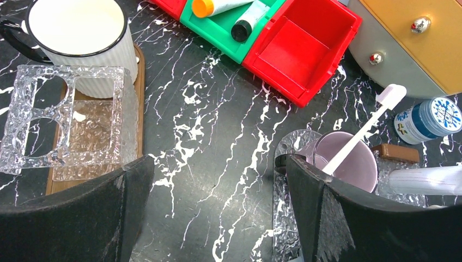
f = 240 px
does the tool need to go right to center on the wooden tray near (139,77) No.
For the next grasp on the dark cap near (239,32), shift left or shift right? Right.
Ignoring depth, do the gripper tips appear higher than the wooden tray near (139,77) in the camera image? No.
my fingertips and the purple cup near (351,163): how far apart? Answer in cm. ~23.1 centimetres.
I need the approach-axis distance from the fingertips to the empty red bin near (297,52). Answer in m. ~0.311 metres.
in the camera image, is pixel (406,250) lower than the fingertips Yes.
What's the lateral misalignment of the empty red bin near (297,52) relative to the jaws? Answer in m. Right 0.134 metres.
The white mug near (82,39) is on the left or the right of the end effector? Left.
